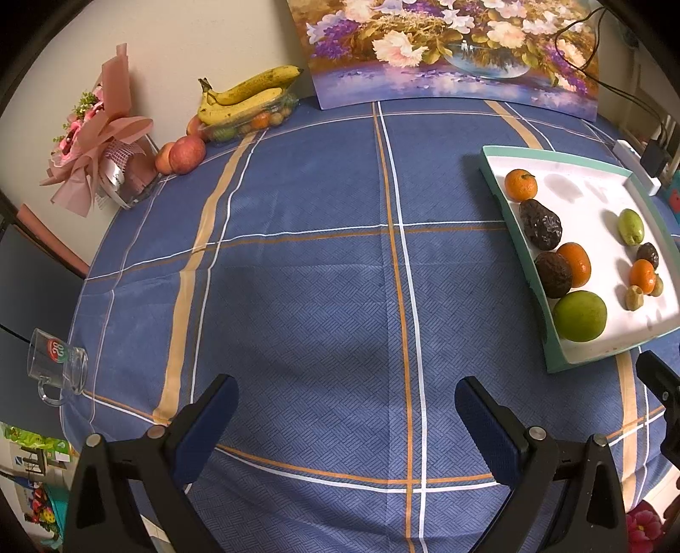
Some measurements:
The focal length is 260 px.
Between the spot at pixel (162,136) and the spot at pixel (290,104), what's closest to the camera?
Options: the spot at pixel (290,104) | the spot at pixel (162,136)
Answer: the spot at pixel (290,104)
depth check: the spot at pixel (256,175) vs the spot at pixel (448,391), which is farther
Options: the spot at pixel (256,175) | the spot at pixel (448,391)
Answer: the spot at pixel (256,175)
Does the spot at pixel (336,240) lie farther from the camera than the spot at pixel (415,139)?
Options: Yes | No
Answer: No
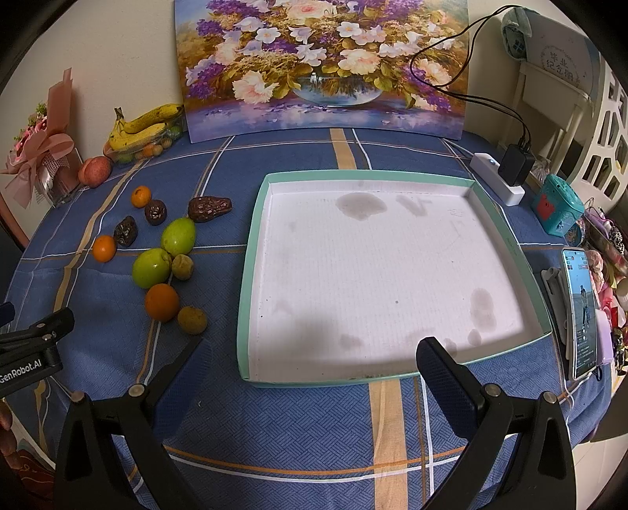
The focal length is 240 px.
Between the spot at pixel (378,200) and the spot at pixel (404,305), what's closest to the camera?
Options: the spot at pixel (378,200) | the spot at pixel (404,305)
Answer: the spot at pixel (404,305)
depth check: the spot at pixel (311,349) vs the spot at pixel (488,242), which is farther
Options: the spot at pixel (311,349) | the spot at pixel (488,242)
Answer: the spot at pixel (488,242)
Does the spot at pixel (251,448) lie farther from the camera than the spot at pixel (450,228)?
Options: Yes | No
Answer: No
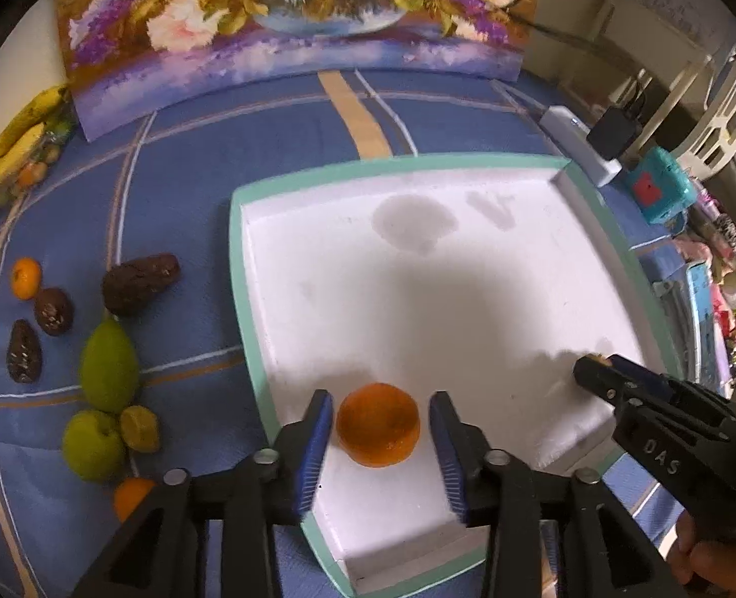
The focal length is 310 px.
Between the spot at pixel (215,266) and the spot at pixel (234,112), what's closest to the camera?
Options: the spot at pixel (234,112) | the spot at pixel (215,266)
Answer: the spot at pixel (215,266)
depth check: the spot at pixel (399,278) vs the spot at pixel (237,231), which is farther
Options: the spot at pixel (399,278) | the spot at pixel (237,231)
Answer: the spot at pixel (399,278)
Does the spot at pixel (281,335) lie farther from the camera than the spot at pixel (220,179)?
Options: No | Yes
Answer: No
